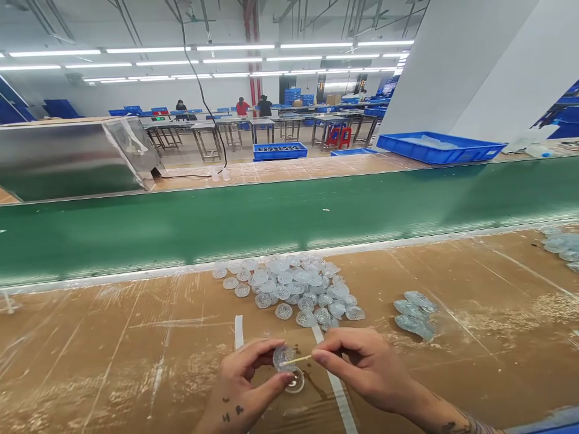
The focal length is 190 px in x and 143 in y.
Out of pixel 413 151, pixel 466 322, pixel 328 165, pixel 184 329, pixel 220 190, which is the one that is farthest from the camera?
pixel 413 151

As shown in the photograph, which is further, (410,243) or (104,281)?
(410,243)

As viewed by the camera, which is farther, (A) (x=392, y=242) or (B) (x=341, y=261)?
(A) (x=392, y=242)

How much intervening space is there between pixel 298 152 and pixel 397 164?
3.787 ft

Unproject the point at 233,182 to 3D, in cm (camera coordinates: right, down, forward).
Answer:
(-31.0, -24.7, 99.9)

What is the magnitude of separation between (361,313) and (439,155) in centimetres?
135.2

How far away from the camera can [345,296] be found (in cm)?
43.0

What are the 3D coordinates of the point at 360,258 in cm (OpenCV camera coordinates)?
(19.2, 15.3, 55.8)

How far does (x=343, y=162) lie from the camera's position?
1.27 metres

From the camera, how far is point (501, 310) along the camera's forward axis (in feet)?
1.55

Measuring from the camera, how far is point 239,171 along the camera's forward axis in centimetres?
113.7

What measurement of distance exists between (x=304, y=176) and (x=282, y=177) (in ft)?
0.40

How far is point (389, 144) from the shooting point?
1531 mm

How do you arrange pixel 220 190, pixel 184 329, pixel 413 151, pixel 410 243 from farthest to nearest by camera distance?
pixel 413 151
pixel 220 190
pixel 410 243
pixel 184 329

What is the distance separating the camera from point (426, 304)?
0.44m

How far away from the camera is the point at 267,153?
7.189 feet

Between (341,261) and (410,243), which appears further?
(410,243)

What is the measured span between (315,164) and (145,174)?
0.99 m

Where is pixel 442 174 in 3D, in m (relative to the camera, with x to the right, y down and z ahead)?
(0.871, -0.328, 1.231)

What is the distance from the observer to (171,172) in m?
1.20

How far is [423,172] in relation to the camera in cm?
114.7

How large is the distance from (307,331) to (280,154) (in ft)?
7.37

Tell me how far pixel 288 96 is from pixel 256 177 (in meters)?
7.59
